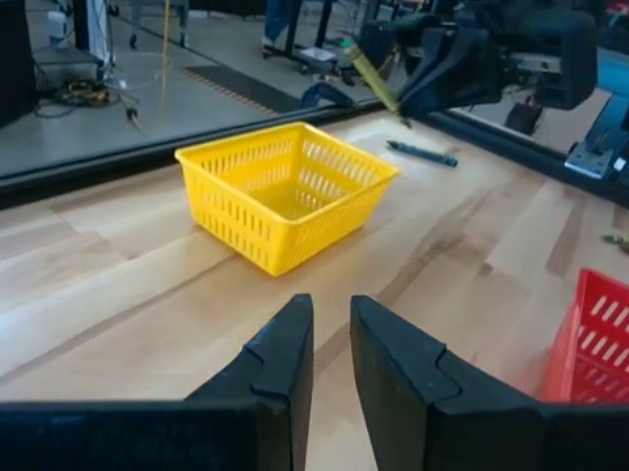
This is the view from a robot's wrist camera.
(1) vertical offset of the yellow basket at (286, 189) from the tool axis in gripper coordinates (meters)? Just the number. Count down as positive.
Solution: 0.038
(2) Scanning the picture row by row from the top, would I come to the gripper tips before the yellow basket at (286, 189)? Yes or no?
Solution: no
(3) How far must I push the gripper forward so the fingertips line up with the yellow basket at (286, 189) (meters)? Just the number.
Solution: 0.301
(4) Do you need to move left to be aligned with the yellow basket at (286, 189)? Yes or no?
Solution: yes
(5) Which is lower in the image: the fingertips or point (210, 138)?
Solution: the fingertips
